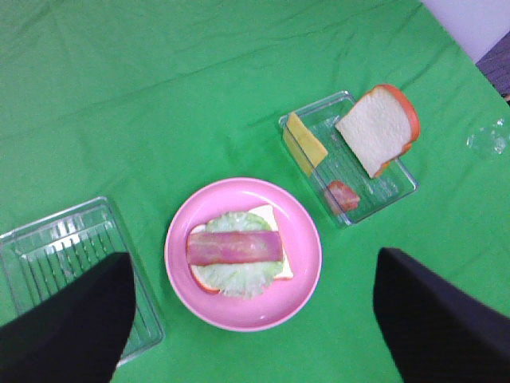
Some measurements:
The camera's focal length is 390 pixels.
Between the tray at pixel [319, 116] and the plate at pixel [259, 313], the one closer to the camera is the plate.
From the tray at pixel [319, 116] to the bread slice at pixel [379, 129] it is 4.6 inches.
From the image, the width of the plate at pixel [259, 313] is estimated at 8.1 inches.
